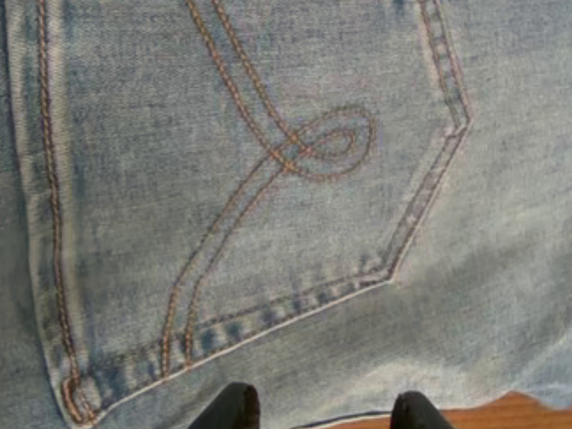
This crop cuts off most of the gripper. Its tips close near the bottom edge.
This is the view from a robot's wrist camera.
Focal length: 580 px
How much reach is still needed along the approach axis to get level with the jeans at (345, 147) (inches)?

5.0

